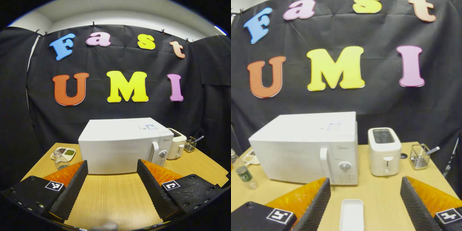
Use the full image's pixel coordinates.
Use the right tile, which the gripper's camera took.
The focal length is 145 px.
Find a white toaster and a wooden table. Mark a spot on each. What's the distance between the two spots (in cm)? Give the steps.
White toaster: at (384, 151), depth ≈ 57.3 cm
Wooden table: at (382, 197), depth ≈ 49.4 cm
Offset in the image plane ≈ 20.0 cm
Depth offset = 57.3 - 49.4 = 7.9 cm
Total distance = √(offset in the image plane² + depth offset²) = √(20.0² + 7.9²) = 21.5 cm
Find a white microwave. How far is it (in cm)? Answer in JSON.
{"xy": [309, 147], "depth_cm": 47.0}
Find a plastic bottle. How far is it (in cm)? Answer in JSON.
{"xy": [243, 170], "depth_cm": 40.3}
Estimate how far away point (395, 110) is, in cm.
94.0
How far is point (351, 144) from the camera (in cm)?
47.1
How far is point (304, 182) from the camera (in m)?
0.546
